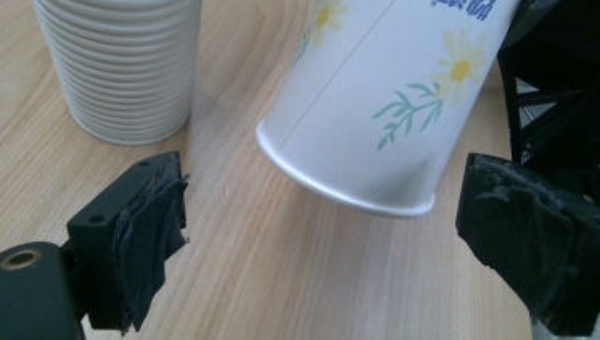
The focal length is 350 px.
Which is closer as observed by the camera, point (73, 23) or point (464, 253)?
point (73, 23)

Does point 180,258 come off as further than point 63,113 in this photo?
No

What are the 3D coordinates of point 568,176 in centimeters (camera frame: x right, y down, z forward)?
(25.8, 0.6, 34.4)

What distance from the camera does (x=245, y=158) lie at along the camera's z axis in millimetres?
219

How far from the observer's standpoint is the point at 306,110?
105mm

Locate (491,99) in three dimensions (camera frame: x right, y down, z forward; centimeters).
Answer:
(18.4, -6.8, 34.1)

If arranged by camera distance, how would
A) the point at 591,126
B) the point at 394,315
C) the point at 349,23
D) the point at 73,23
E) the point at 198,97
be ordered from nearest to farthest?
the point at 349,23 < the point at 73,23 < the point at 394,315 < the point at 198,97 < the point at 591,126

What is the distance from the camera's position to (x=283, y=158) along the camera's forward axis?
0.11 meters

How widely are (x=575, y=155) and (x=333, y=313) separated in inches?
14.88

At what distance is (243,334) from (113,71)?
0.14 m

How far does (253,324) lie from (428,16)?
0.15m

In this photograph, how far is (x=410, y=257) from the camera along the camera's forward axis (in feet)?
0.72

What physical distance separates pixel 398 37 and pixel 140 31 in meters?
0.10

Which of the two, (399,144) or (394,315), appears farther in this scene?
(394,315)

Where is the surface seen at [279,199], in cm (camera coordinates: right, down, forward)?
(-1.3, 1.8, 21.2)

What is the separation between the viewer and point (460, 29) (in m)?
0.09

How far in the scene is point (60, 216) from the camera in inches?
6.60

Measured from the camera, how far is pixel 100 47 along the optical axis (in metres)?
0.14

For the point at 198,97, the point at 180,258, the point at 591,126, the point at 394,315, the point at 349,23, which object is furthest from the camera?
the point at 591,126

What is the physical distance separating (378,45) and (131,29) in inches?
3.98

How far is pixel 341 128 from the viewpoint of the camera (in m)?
0.10

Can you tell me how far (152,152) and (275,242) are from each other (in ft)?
0.30

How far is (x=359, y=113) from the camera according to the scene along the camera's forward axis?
99 millimetres
